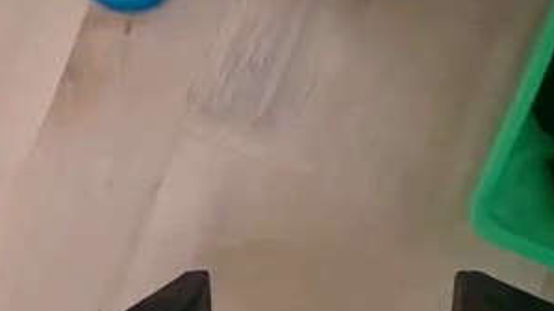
* **the point at (404,282) depth (from camera):** 210 mm.
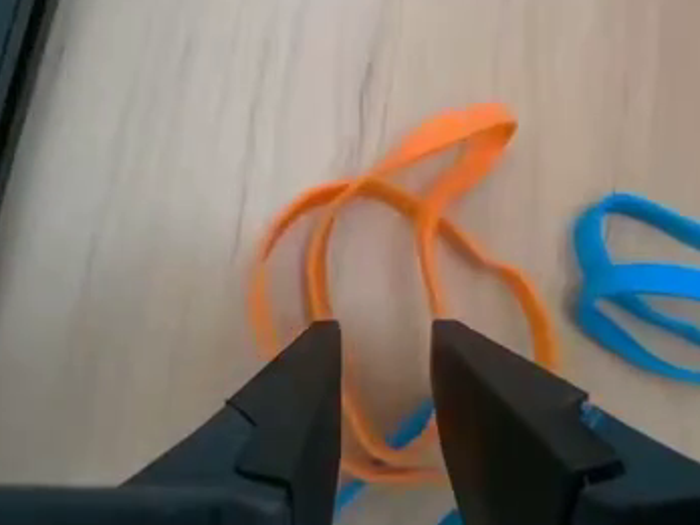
* **the point at (571,334) depth (from camera):** 139 mm.
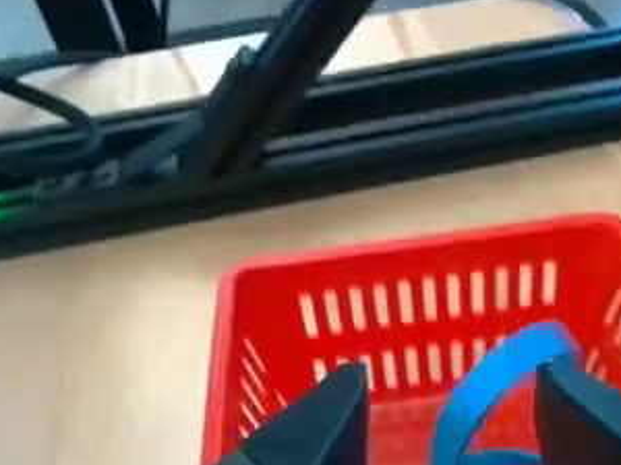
* **the point at (288,290) depth (from camera):** 189 mm.
